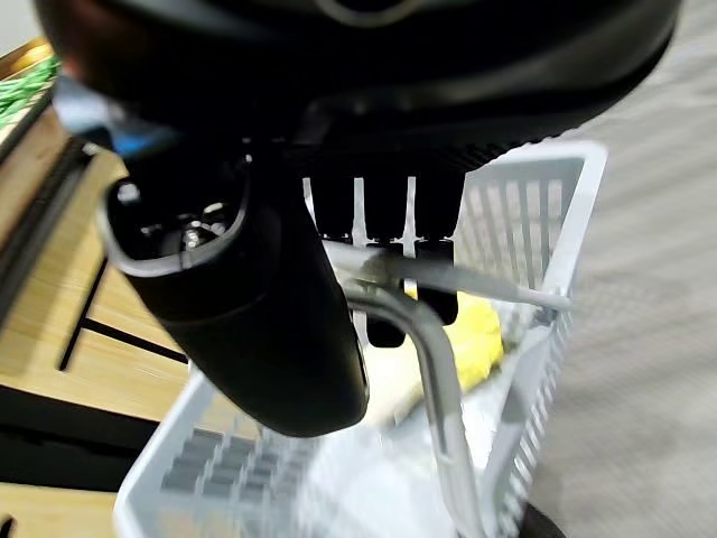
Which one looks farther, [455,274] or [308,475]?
[308,475]

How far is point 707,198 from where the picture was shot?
23.91 inches

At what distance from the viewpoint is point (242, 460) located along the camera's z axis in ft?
1.061

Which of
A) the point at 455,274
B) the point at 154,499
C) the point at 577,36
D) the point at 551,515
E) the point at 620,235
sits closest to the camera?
the point at 577,36

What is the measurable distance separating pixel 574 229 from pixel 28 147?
73.0 centimetres

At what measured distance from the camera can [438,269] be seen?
99 mm

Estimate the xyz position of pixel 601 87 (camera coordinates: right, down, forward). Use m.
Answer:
(0.035, -0.027, 0.048)

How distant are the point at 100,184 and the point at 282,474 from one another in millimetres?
590

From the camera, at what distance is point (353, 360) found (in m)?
0.075

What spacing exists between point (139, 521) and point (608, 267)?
2.508 ft

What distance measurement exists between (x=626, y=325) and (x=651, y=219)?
0.231 meters

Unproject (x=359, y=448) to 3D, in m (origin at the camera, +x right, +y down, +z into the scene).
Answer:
(0.001, 0.178, 0.354)

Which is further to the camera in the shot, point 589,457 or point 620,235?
point 620,235

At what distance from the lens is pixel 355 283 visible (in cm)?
9.4

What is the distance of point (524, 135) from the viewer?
55 mm

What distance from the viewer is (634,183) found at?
694 mm

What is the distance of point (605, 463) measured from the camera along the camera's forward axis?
0.488 metres

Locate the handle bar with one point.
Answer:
(443, 369)
